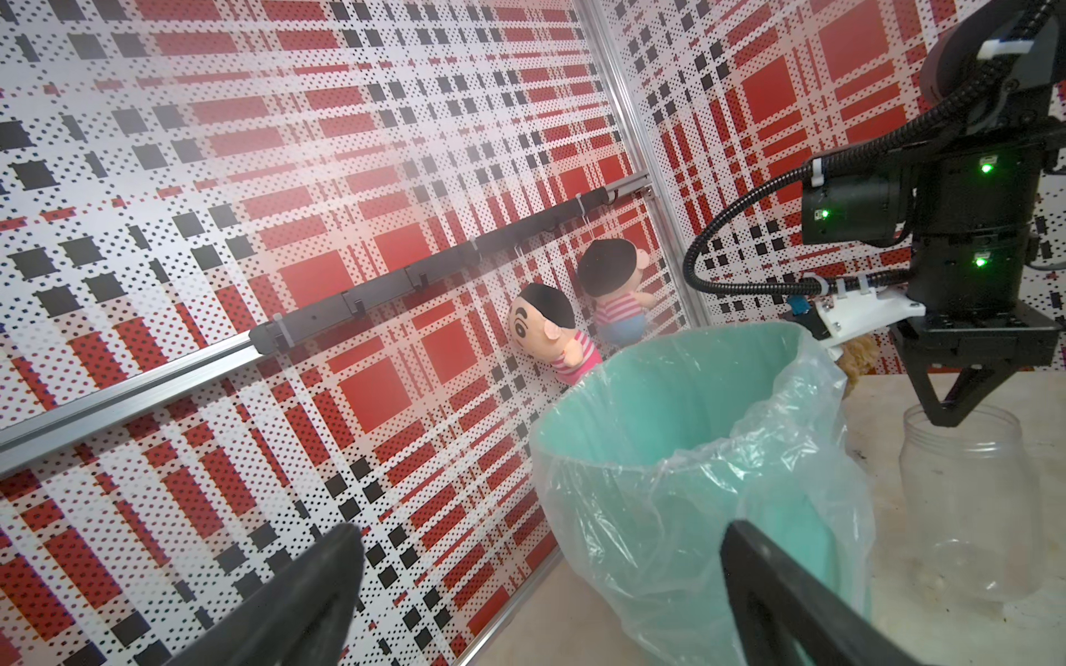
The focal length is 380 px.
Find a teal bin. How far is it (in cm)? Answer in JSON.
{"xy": [627, 473], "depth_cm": 24.1}
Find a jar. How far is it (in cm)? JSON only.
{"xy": [971, 484], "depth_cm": 29.8}
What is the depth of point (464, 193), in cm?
59.0
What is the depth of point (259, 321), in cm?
42.2
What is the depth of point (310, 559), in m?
0.07
